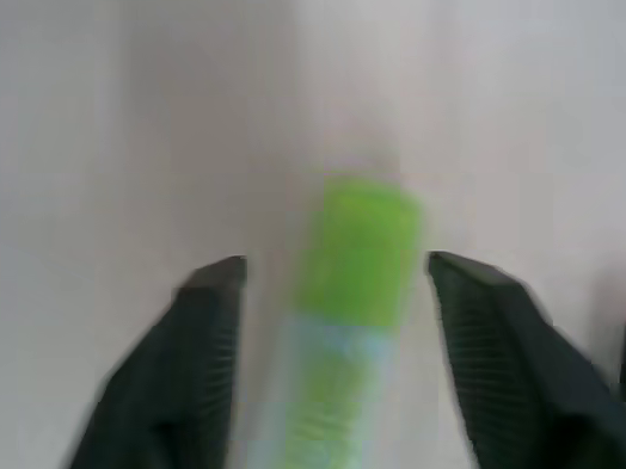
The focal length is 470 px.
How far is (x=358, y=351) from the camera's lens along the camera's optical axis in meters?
0.105

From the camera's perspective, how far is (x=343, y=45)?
13.3 cm

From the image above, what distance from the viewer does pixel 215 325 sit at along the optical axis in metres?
0.072

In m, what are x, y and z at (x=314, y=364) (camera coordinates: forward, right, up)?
(0.105, 0.000, -0.029)

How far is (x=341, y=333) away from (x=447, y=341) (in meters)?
0.024

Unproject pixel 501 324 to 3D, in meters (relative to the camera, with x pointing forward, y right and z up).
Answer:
(0.069, 0.028, -0.013)

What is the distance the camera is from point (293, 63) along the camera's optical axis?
13.2cm

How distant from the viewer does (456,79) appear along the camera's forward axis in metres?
0.135

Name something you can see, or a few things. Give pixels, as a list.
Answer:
- light green marker (354, 266)

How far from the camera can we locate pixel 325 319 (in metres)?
0.108

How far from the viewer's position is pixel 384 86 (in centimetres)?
13.2

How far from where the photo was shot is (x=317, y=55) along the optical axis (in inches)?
5.21
